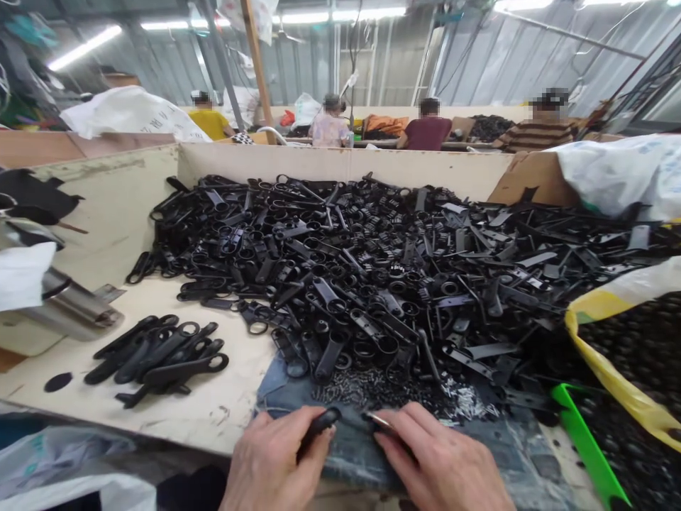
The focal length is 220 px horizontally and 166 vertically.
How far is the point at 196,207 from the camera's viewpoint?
515mm

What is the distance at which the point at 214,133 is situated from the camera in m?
2.03

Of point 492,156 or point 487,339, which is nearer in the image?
point 487,339

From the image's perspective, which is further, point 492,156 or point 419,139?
point 419,139

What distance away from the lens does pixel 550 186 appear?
504 mm

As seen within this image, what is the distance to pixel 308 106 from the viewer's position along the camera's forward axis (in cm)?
236.0

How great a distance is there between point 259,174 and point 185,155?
0.19 metres

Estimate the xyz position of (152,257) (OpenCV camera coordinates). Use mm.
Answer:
(-440, 5, 499)

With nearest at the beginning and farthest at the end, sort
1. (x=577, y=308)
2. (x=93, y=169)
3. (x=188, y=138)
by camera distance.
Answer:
1. (x=577, y=308)
2. (x=93, y=169)
3. (x=188, y=138)

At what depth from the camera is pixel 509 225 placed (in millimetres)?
512

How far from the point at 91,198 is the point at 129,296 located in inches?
10.00

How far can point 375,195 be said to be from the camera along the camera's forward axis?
1.690 feet

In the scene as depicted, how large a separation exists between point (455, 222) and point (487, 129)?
2861mm

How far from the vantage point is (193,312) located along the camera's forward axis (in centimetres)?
40.8

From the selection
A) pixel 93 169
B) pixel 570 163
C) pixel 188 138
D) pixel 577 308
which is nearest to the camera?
pixel 577 308

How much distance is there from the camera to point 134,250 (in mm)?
466

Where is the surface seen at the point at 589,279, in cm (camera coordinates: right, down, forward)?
(41.0, 5.4, 39.2)

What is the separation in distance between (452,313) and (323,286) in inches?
8.64

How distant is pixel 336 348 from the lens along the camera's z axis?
1.096 ft

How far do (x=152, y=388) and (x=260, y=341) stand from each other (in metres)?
0.15

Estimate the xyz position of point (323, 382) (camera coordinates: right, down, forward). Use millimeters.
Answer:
(-25, 231, 309)

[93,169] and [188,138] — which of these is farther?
[188,138]

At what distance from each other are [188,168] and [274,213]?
30.7 cm
